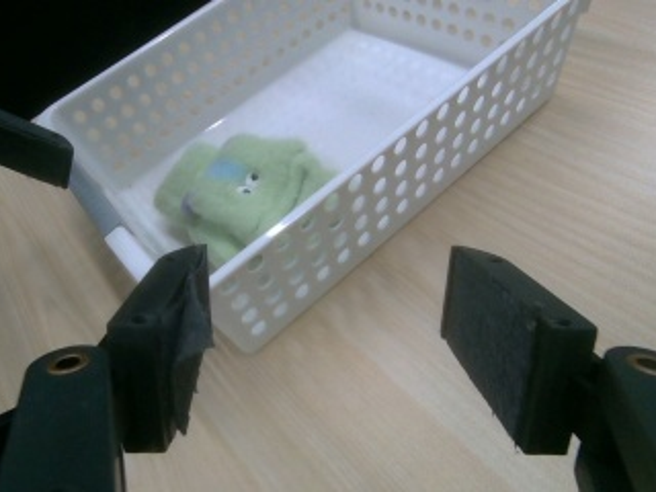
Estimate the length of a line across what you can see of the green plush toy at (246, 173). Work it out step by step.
Real size ≈ 8.3 cm
Opposite edges: (184, 226), (288, 139)
Apparent size = √((288 - 184)² + (226 - 139)²) = 136 px
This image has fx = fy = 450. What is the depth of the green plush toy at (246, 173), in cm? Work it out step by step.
Depth = focal length · real size / apparent size = 450 · 8.3 / 136 = 27.5 cm
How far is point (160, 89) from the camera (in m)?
0.338
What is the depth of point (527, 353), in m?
0.072
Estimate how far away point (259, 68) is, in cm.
37.4
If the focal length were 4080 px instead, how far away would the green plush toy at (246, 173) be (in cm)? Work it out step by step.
Depth = focal length · real size / apparent size = 4080 · 8.3 / 136 = 249.0 cm
